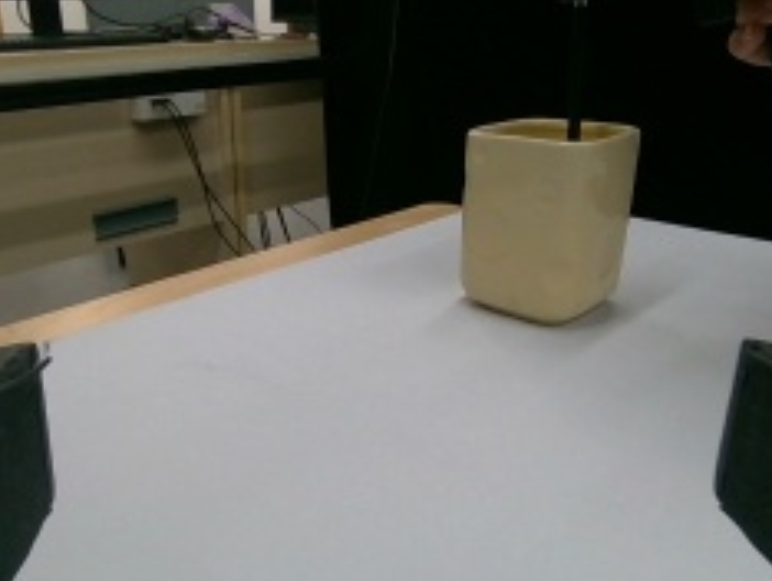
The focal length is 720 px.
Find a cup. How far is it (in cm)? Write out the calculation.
Pixel: (549, 186)
Edges: (462, 216), (623, 225)
Apparent size = √((623 − 462)² + (225 − 216)²) = 161 px
Real size ≈ 9.5 cm
Distance from the camera = focal length × real size / apparent size = 720 × 9.5 / 161 = 42.5 cm
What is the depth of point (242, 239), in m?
1.796
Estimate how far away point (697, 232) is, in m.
0.594
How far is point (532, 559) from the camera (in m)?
0.250
